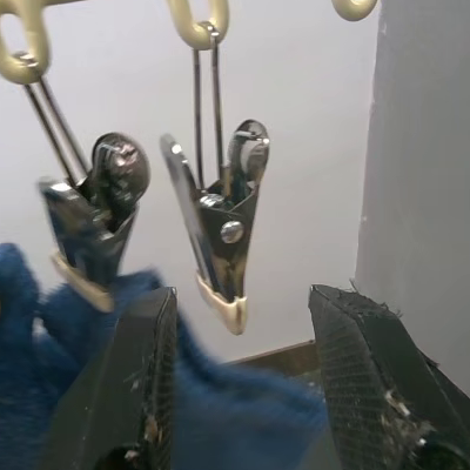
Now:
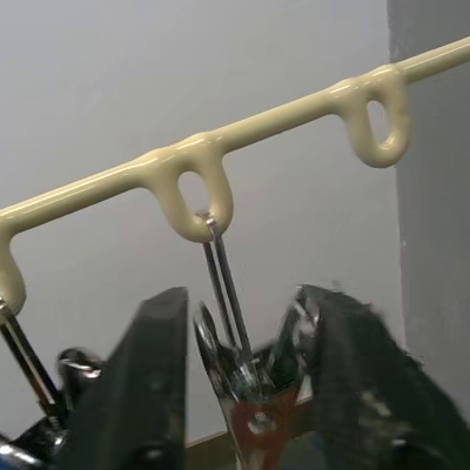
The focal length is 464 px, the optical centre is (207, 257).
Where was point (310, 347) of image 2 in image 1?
on the gripper
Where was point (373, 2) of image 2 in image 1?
out of view
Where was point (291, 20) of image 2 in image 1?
out of view
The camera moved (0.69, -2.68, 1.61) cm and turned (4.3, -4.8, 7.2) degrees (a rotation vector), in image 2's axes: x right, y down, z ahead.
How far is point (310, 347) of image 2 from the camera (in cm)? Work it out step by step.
In image 1: it moves with the camera, so can't triangulate
Depth by eye ≈ 9.1 cm
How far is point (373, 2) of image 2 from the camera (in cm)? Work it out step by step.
In image 1: out of view, so can't triangulate
Depth by eye ≈ 79.1 cm
